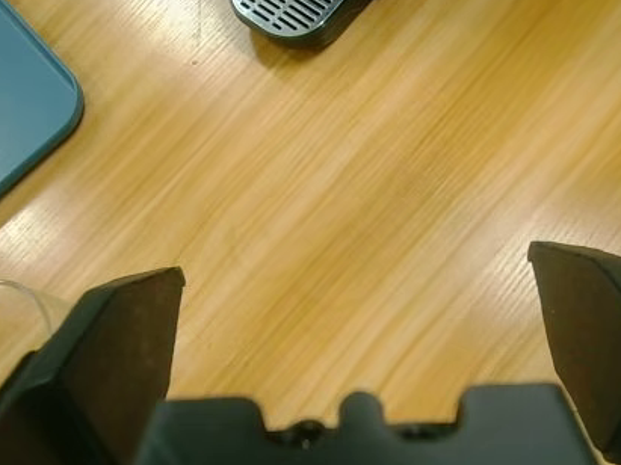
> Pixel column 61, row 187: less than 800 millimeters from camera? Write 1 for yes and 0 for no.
1
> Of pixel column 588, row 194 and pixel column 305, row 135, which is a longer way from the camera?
Pixel column 305, row 135
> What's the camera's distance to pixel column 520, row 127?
308 millimeters
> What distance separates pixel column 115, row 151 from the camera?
364 millimeters
